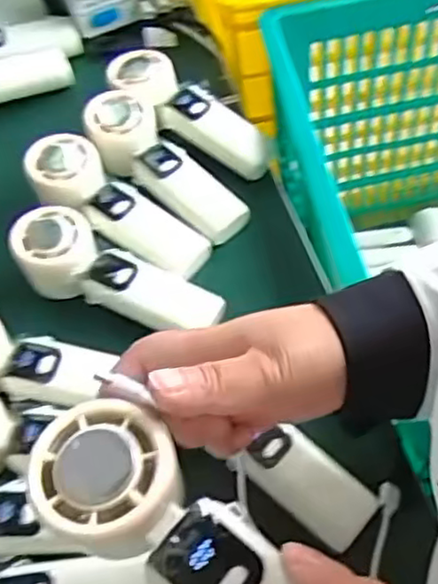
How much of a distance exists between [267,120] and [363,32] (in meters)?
0.156

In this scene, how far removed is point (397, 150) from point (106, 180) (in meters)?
0.427

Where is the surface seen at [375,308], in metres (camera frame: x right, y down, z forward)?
(0.074, 0.008, 0.313)

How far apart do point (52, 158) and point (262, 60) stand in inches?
10.11

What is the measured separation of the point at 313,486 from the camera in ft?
1.432

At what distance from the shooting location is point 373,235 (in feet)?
3.028

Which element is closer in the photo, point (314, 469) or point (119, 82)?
point (314, 469)

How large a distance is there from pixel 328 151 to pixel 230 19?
227mm

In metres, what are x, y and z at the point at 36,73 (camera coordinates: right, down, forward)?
(-0.175, -0.214, 0.696)

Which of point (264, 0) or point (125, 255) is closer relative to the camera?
point (125, 255)

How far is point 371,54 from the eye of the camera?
0.722 metres

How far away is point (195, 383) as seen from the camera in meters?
0.279

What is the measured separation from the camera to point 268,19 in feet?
2.129

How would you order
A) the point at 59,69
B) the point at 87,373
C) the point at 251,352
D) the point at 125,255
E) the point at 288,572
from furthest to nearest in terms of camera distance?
the point at 59,69 > the point at 125,255 > the point at 87,373 > the point at 251,352 > the point at 288,572

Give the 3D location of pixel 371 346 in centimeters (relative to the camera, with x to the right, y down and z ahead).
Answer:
(7.2, 2.5, 31.2)

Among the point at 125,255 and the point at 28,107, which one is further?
the point at 28,107

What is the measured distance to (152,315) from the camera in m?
0.528

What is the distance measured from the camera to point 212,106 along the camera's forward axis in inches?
24.33

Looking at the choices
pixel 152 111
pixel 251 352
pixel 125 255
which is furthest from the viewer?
pixel 152 111

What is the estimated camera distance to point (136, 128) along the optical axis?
0.599 metres

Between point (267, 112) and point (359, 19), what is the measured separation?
6.13 inches

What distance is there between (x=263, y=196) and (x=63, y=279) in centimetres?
19.3

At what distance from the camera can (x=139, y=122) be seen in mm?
597
